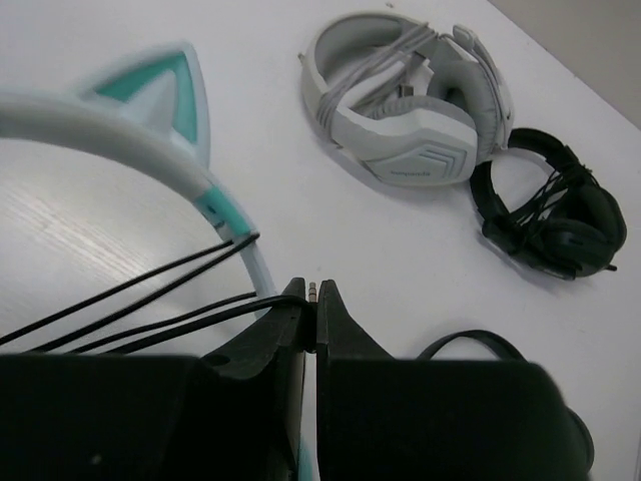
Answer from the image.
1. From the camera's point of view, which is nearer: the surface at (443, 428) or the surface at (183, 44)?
I'd say the surface at (443, 428).
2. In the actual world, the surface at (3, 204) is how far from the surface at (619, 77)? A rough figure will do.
~76 cm
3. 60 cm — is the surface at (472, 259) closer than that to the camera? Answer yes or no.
yes
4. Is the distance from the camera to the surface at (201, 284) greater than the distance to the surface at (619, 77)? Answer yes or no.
no
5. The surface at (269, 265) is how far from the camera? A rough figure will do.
The surface at (269, 265) sits about 36 cm away.
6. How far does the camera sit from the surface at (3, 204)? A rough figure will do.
Somewhere near 30 cm.
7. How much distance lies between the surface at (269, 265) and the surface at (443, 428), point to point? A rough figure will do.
33 cm
